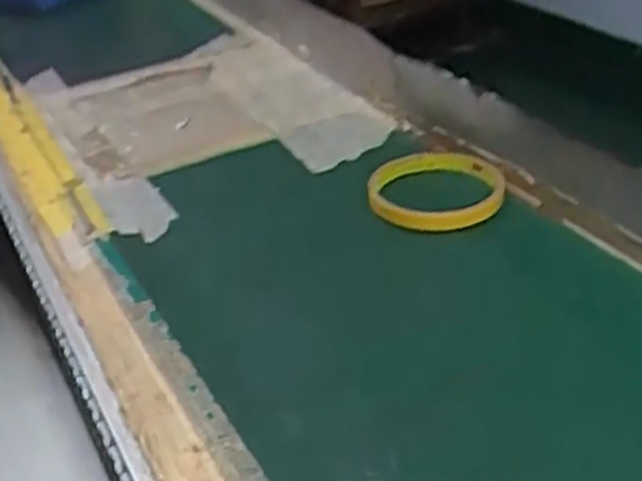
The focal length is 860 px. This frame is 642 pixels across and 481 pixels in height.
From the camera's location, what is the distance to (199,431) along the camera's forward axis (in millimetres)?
388

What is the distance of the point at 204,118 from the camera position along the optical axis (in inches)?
28.51

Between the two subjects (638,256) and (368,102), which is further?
(368,102)

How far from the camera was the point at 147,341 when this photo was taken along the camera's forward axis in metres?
0.450

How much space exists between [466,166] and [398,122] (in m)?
0.093

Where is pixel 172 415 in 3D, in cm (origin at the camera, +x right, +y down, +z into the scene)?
(-6.9, 8.1, 39.8)

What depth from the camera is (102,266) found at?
519 millimetres

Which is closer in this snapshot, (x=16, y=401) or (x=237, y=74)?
(x=16, y=401)

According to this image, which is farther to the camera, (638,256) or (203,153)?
(203,153)

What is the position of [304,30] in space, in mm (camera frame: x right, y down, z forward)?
(-15, -198, 811)

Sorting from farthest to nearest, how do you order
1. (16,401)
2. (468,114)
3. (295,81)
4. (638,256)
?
(295,81)
(16,401)
(468,114)
(638,256)

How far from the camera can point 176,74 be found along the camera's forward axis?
31.22 inches

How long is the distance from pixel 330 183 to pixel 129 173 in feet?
0.506

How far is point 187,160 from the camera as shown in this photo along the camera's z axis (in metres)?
0.643

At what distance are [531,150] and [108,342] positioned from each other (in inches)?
10.52

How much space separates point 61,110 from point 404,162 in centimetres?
35.5

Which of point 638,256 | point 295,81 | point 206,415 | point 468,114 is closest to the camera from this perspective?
point 206,415

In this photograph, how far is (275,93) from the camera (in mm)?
753

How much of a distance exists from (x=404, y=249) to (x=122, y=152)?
0.233 metres

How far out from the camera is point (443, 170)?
1.870 ft

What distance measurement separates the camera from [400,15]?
2.537 m

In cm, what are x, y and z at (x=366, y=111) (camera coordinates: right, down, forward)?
(3.6, -10.0, 66.5)

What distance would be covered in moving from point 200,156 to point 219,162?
0.020 meters
